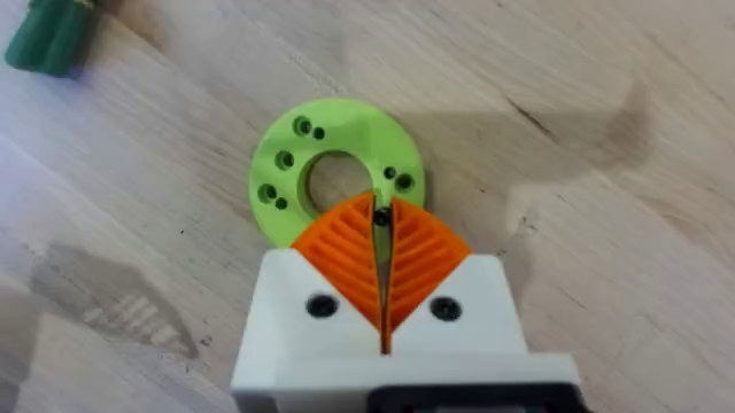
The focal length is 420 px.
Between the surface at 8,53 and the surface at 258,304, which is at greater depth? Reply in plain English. In terms of distance to the camera, between the surface at 8,53 and the surface at 258,304 the larger belongs to the surface at 8,53.
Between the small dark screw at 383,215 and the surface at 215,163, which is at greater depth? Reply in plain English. In terms of distance to the camera, between the small dark screw at 383,215 and the surface at 215,163 the larger belongs to the surface at 215,163.
